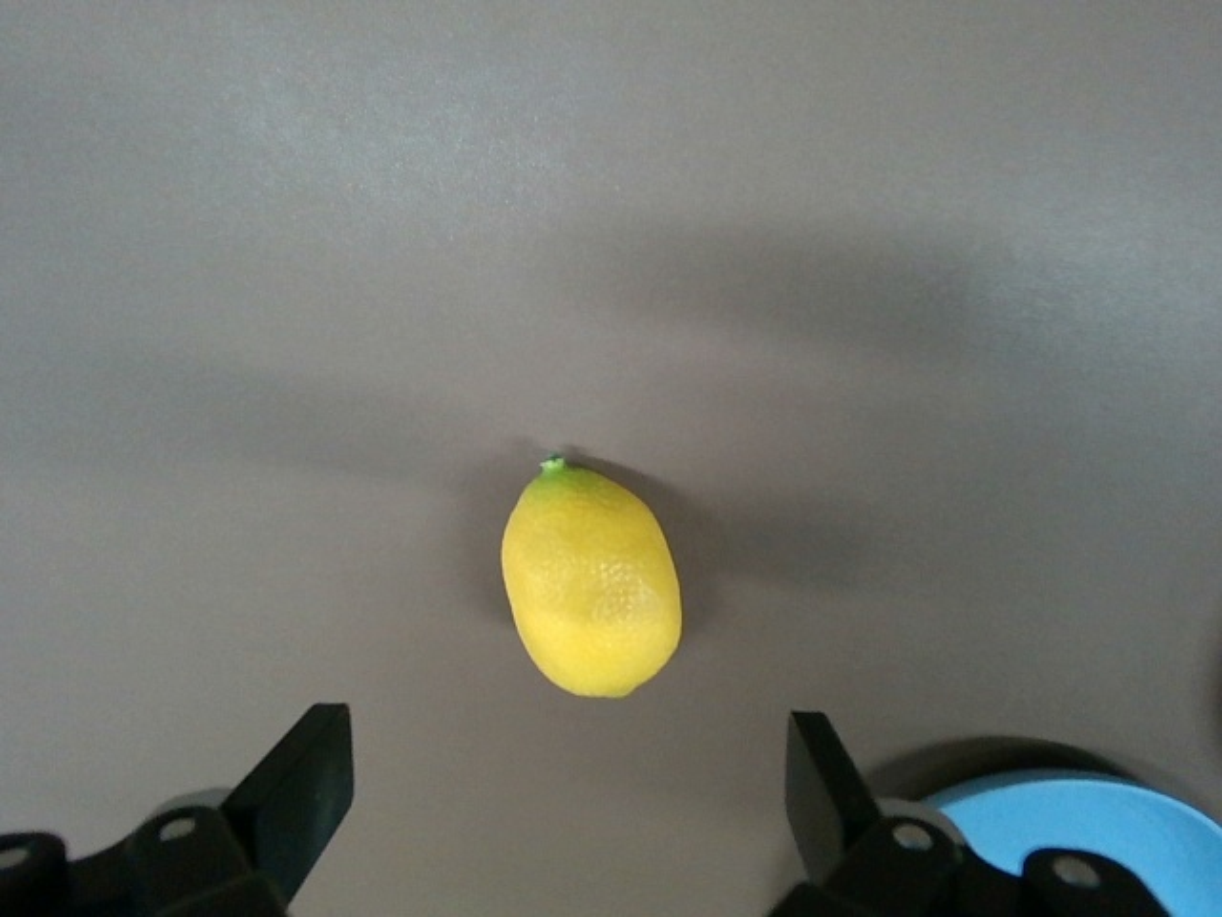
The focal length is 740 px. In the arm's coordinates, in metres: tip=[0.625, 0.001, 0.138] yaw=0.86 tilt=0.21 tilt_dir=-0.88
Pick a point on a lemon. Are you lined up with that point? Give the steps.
Lemon: at (590, 583)
Where the gripper would land: (595, 575)
Offset right in the image ≈ -0.002 m
Offset up in the image ≈ -0.003 m
Image right, in the arm's axes = (cos(yaw), sin(yaw)) = (cos(0.86), sin(0.86)) = (0.652, 0.758)
Image up, in the arm's axes = (-sin(yaw), cos(yaw)) = (-0.758, 0.652)
Move = offset right × image right + offset up × image up = -0.002 × (0.652, 0.758) + (-0.003) × (-0.758, 0.652) = (0.001, -0.003) m
Goal = tip + move = (0.625, 0.001) + (0.001, -0.003) = (0.626, -0.002) m
Distance to move = √(0.001² + (-0.003)²) = 0.003 m
Lined up (within 0.02 m)? 0.003 < 0.02, so yes
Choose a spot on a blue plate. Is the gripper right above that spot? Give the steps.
Blue plate: at (1089, 824)
Where the gripper would land: (595, 575)
Offset right in the image ≈ 0.219 m
Offset up in the image ≈ -0.150 m
Image right, in the arm's axes = (cos(yaw), sin(yaw)) = (cos(0.86), sin(0.86)) = (0.652, 0.758)
Image up, in the arm's axes = (-sin(yaw), cos(yaw)) = (-0.758, 0.652)
Move = offset right × image right + offset up × image up = 0.219 × (0.652, 0.758) + (-0.150) × (-0.758, 0.652) = (0.256, 0.068) m
Goal = tip + move = (0.625, 0.001) + (0.256, 0.068) = (0.881, 0.069) m
Distance to move = √(0.256² + 0.068²) = 0.265 m
Lined up (within 0.02 m)? 0.265 ≥ 0.02, so no
